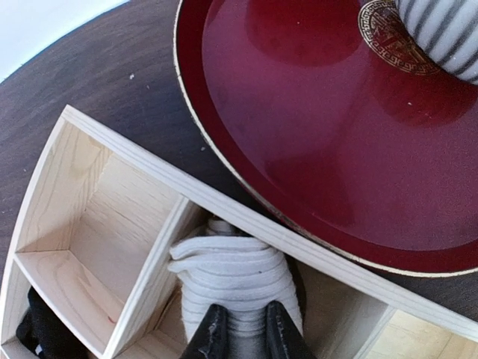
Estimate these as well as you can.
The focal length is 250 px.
> Compared with panning left, does panning the camera right carry more or less chance of the dark red plate near (336, 134) blocking the middle of the view?
More.
> Is the striped bowl near (441, 30)'s pixel x-coordinate less than half the image width?
No.
